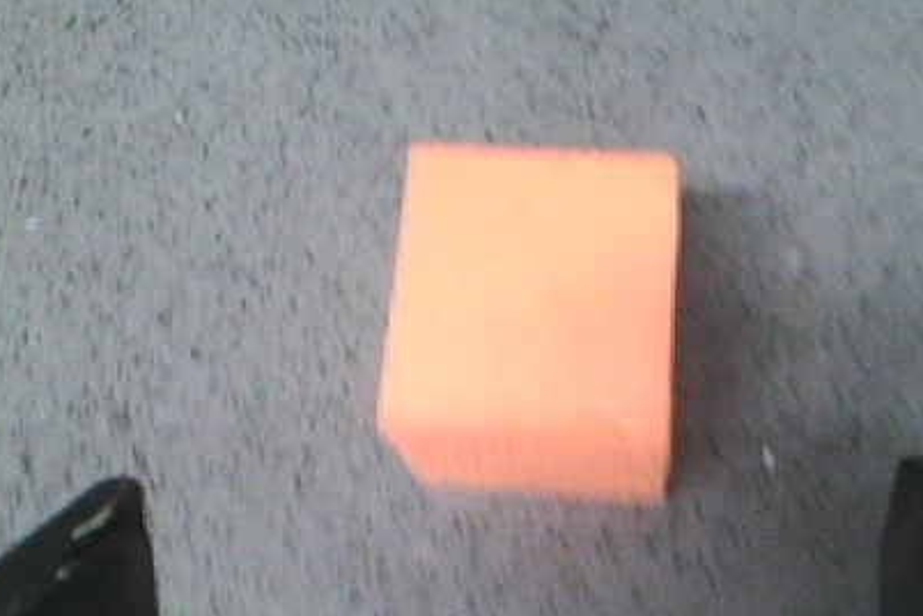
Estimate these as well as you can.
Tell me the gap between the fingertips and the rough orange foam cube. [centimeters] -> 11.6 centimeters
